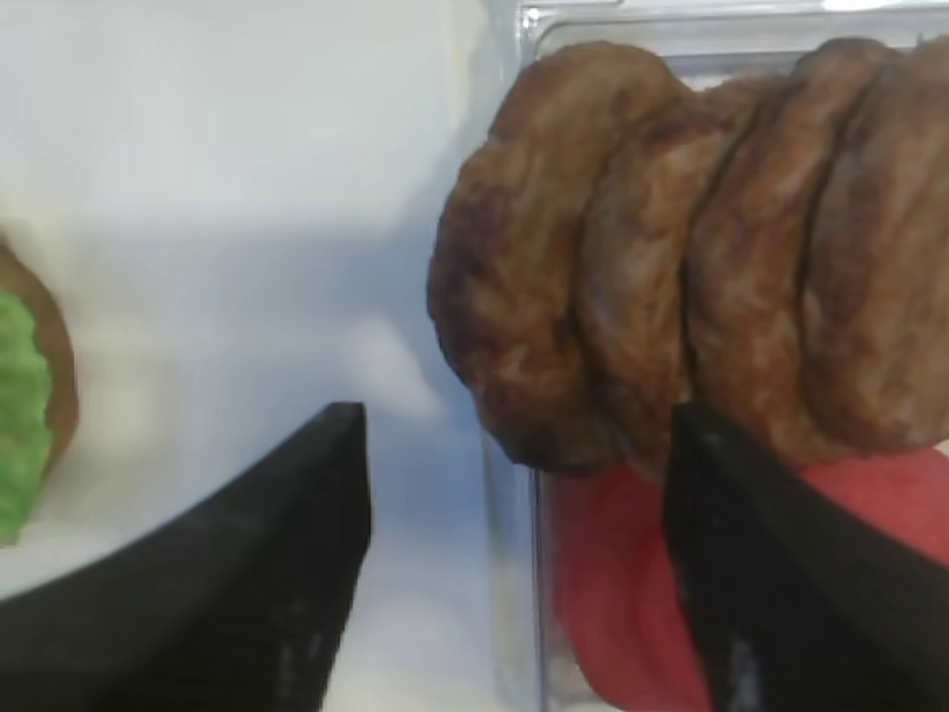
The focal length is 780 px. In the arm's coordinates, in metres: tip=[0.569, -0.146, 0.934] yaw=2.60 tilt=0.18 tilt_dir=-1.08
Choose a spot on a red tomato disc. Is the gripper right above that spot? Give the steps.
Red tomato disc: pixel (914, 495)
Going straight down, the gripper lands at: (544, 422)
Offset right in the picture ≈ 0.088 m
Offset up in the picture ≈ -0.038 m
Picture right, in the arm's axes = (cos(yaw), sin(yaw)) = (cos(2.60), sin(2.60)) = (-0.857, 0.516)
Picture up, in the arm's axes = (-sin(yaw), cos(yaw)) = (-0.516, -0.857)
Move = offset right × picture right + offset up × picture up = 0.088 × (-0.857, 0.516) + (-0.038) × (-0.516, -0.857) = (-0.056, 0.078) m
Goal = tip + move = (0.569, -0.146) + (-0.056, 0.078) = (0.513, -0.068) m
Length of the move = √((-0.056)² + 0.078²) = 0.096 m
Lined up (within 0.02 m)? 0.096 ≥ 0.02, so no
